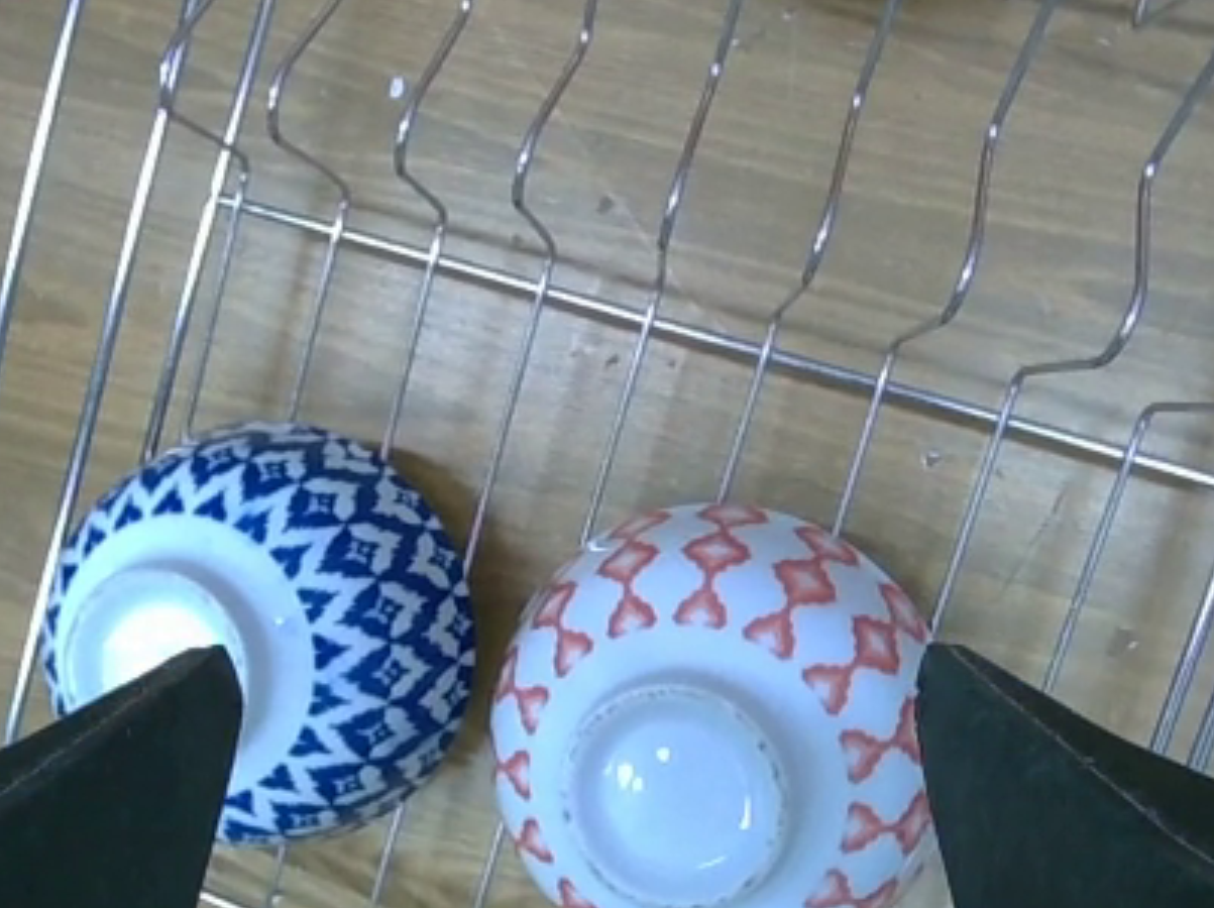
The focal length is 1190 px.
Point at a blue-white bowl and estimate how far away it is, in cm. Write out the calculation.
Location: (280, 543)
Edge pixels: (104, 496), (443, 755)
Size in pixels = √((443 - 104)² + (755 - 496)²) = 427 px
True size ≈ 10.8 cm
Distance = focal length · true size / size in pixels = 1190 · 10.8 / 427 = 30.1 cm
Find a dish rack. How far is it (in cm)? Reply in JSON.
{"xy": [540, 180], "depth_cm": 33.6}
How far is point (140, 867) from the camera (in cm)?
12.0
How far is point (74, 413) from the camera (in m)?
0.373
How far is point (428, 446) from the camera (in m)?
0.347
